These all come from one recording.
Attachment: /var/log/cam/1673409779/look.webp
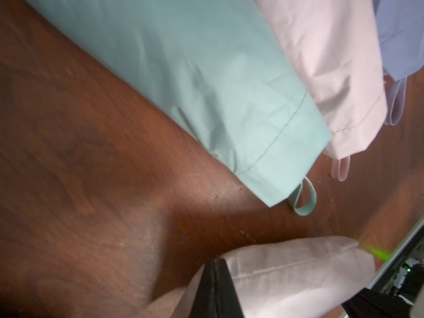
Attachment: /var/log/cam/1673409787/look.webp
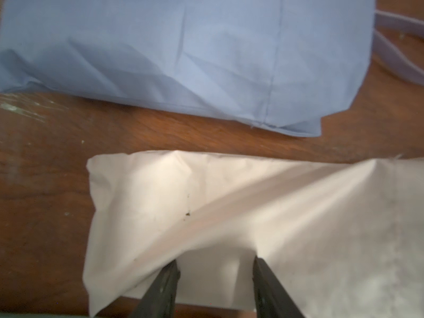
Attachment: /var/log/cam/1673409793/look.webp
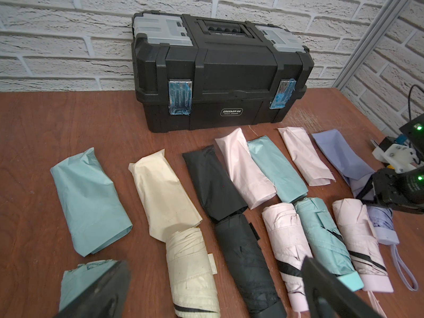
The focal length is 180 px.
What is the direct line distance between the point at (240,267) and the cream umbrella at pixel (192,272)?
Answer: The estimated distance from the cream umbrella at pixel (192,272) to the point at (240,267) is 0.077 metres.
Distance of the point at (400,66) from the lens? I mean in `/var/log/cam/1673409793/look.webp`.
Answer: The depth of the point at (400,66) is 0.606 metres.
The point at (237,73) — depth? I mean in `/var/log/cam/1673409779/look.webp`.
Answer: The point at (237,73) sits 0.088 metres from the camera.
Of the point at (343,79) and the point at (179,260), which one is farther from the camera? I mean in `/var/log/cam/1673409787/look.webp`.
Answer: Comparing the point at (343,79) and the point at (179,260), the more distant object is the point at (179,260).
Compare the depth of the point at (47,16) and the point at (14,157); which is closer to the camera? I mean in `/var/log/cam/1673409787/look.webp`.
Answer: Looking at the point at (47,16) and the point at (14,157), what sits nearer the lens is the point at (47,16).
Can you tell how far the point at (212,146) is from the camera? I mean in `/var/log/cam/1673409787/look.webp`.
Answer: The photo places the point at (212,146) at a depth of 0.107 metres.
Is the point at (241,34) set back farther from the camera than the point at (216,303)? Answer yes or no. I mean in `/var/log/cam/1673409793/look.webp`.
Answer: Yes.
